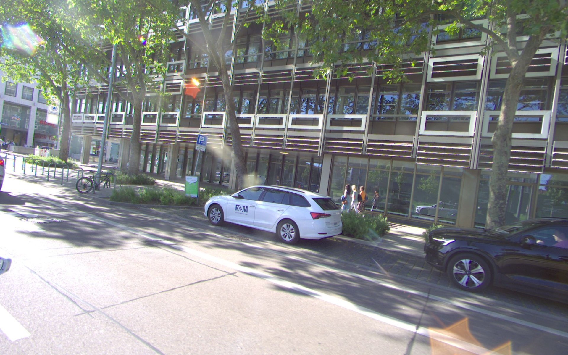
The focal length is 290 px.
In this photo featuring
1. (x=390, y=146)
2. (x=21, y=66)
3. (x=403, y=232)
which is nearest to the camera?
(x=403, y=232)

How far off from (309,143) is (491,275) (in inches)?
537

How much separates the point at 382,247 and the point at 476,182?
8578 millimetres

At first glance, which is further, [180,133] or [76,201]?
[180,133]

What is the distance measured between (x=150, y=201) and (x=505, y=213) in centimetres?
1231

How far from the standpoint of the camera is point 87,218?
294 inches

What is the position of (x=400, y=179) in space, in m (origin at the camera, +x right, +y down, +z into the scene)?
(9.31, -0.48, 23.68)

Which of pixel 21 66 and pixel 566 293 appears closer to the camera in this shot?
pixel 566 293

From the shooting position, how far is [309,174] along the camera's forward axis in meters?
21.7

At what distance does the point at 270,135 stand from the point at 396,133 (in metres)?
7.49

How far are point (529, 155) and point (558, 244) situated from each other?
9.80 meters

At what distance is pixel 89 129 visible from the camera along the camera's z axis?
29.9 metres

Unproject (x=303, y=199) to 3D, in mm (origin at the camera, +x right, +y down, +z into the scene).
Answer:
(508, 373, 7906)

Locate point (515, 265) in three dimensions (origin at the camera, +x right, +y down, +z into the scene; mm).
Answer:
(4226, 1413, 5354)

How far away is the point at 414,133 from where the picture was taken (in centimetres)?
1533

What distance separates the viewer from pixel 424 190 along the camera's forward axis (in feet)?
73.5

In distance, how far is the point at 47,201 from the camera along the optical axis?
9283 mm

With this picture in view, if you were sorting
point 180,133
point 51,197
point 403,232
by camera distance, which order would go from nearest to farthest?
point 51,197, point 403,232, point 180,133

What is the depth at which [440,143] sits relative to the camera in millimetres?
14695

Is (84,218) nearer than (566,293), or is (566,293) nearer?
(566,293)

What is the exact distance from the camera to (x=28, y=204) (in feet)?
27.2

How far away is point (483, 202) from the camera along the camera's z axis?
20.4 meters

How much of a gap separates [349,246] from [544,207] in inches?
709
